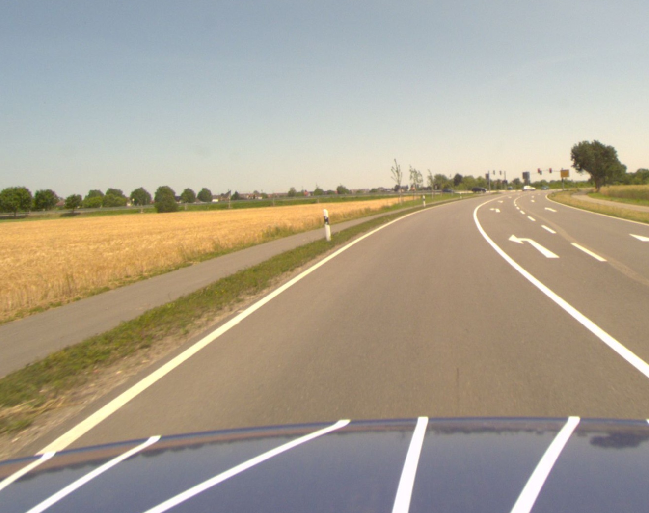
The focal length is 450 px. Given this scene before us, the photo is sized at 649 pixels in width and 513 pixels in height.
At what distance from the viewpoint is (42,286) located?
14072mm

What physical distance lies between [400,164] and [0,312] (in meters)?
52.0

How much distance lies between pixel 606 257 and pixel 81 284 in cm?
1465

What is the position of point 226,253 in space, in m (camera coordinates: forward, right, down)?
(21.65, -4.05, -0.27)

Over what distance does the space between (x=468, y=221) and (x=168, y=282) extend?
42.8 feet

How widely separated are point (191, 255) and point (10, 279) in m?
6.59

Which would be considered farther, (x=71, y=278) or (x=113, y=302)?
(x=71, y=278)

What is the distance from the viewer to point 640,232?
13.7 m

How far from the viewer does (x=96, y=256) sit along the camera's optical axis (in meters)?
20.3

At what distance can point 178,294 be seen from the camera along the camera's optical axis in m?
13.3

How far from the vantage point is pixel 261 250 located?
2202cm

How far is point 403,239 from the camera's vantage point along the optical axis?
1474cm

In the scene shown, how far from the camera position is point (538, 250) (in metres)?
10.8

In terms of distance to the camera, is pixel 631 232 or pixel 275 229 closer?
pixel 631 232

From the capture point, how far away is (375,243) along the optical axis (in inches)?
555

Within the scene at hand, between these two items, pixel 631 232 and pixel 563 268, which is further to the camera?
pixel 631 232

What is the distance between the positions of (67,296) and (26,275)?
1.59 metres

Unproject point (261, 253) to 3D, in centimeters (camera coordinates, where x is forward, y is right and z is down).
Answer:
(2078, -246, -21)

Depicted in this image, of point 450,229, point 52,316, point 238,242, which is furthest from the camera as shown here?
point 238,242

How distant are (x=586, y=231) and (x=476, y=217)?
8839 mm

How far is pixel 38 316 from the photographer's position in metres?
12.4

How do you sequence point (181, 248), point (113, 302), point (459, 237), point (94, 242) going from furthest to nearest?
point (94, 242) > point (181, 248) > point (459, 237) > point (113, 302)

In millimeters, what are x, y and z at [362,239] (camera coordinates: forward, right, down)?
(15376, 1415, -589)
